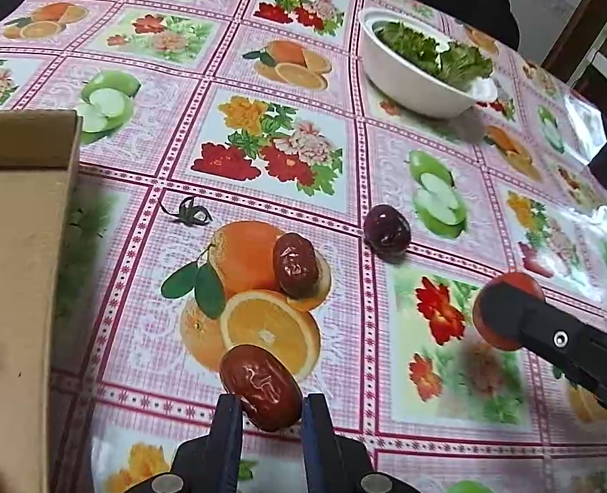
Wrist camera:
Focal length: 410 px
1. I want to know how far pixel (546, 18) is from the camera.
128.2 cm.
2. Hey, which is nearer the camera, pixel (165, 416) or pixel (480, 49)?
Pixel (165, 416).
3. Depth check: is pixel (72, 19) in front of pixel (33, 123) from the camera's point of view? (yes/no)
No.
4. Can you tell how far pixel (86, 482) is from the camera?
11.5 cm.
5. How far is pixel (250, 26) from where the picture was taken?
36.3 cm.
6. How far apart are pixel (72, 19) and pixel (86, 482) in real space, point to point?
38.8 cm.
